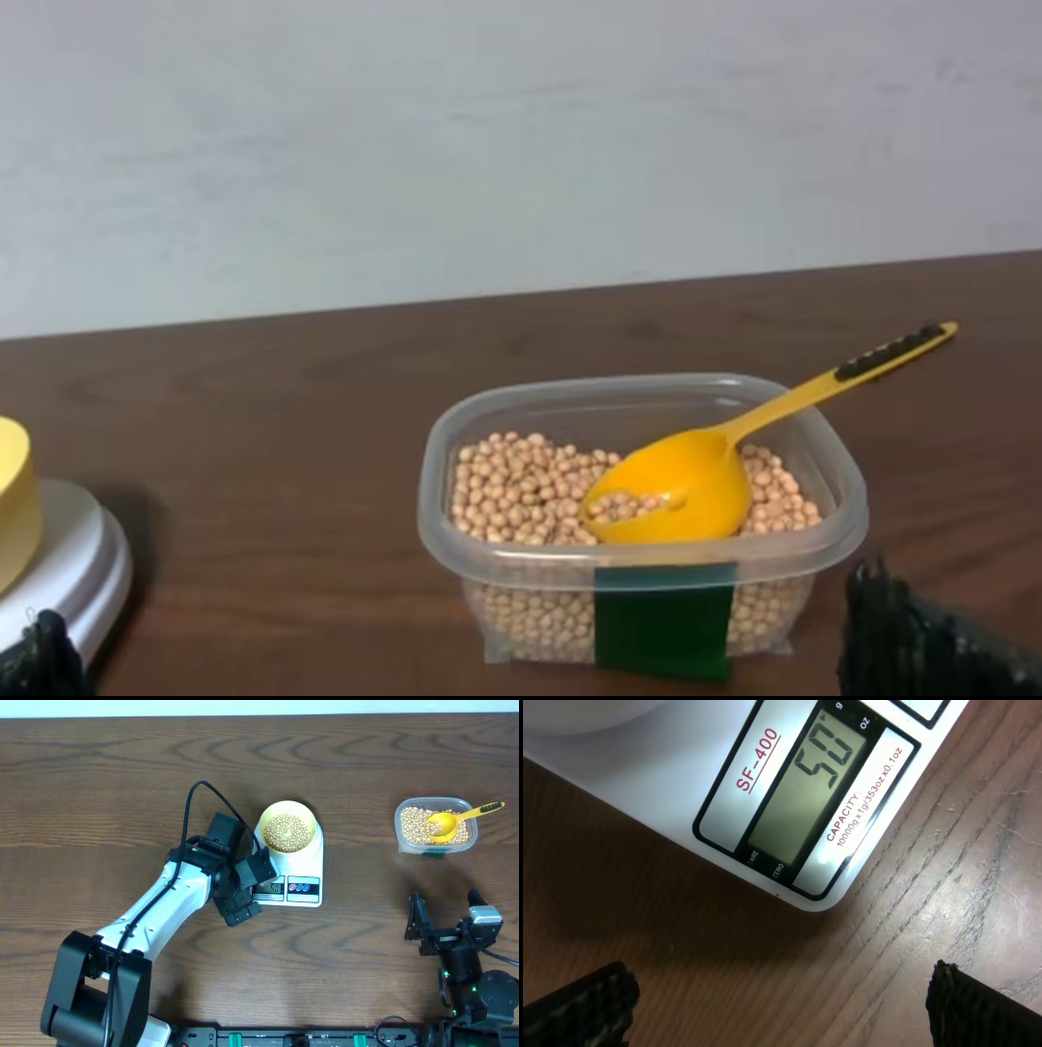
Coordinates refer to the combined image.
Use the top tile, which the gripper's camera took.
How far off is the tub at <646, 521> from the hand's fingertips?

Around 198 mm.

